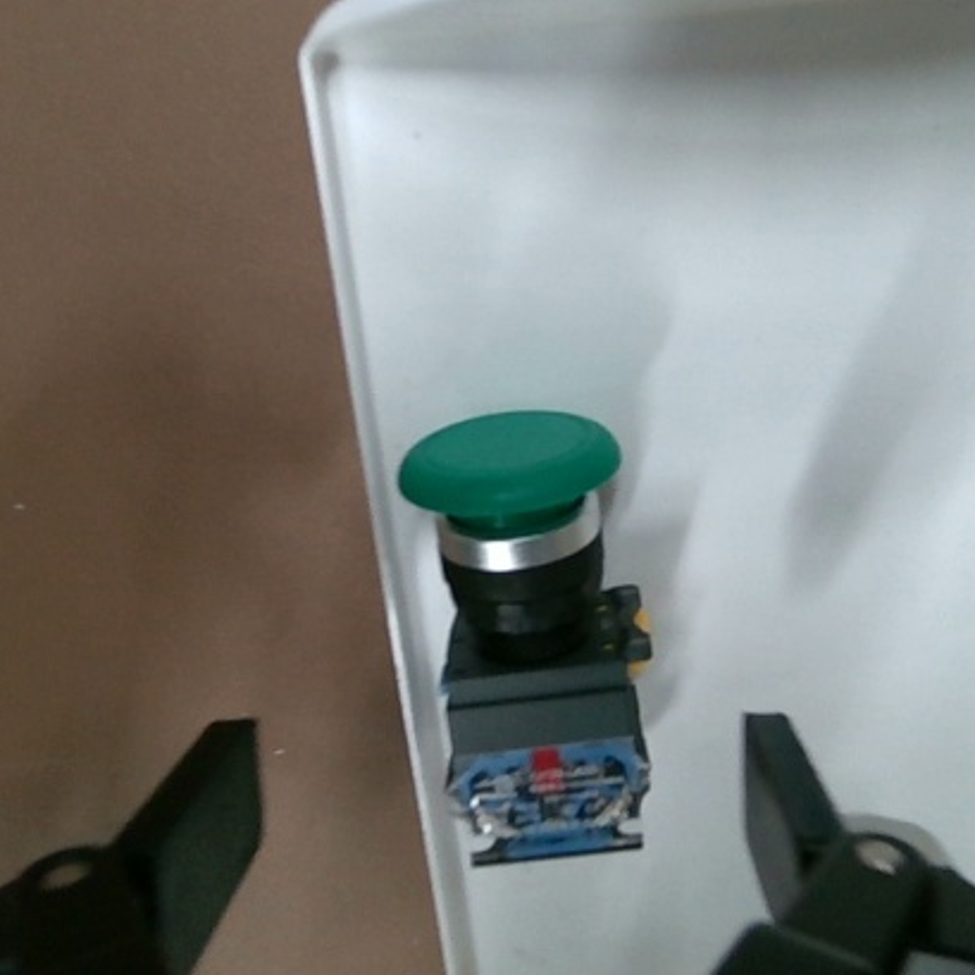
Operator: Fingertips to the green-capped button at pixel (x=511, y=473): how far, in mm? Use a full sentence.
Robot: Distance from the claw tips to the green-capped button at pixel (x=511, y=473) is estimated at 48 millimeters.
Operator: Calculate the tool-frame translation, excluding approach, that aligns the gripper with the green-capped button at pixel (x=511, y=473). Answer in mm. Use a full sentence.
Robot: To line the gripper up with the green-capped button at pixel (x=511, y=473) in its own frame, it should move 2 millimeters to the right and 47 millimeters up.
